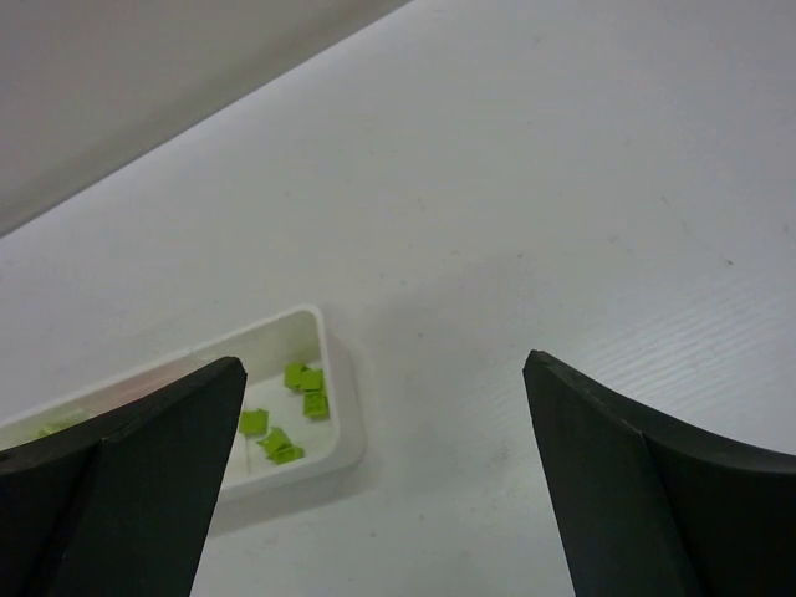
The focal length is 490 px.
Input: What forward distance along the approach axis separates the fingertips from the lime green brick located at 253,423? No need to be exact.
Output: about 0.08 m
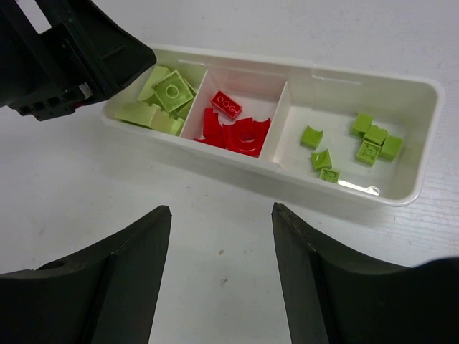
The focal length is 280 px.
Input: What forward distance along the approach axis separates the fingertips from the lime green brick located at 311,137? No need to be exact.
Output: about 0.12 m
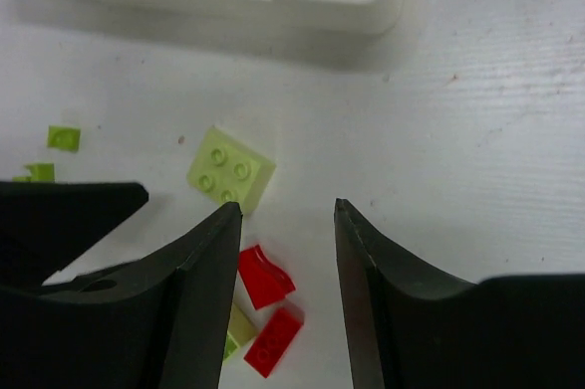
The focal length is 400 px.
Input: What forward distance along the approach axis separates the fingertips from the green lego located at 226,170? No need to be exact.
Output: about 0.05 m
